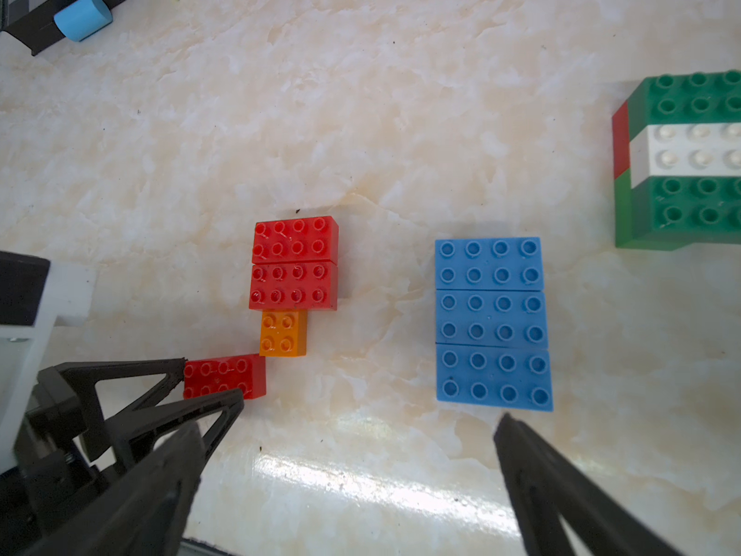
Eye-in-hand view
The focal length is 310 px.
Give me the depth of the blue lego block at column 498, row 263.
0.200 m
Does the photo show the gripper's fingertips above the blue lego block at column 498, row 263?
no
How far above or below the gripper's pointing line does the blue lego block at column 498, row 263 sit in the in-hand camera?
up by 0.002 m
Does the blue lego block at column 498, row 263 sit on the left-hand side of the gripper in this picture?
no
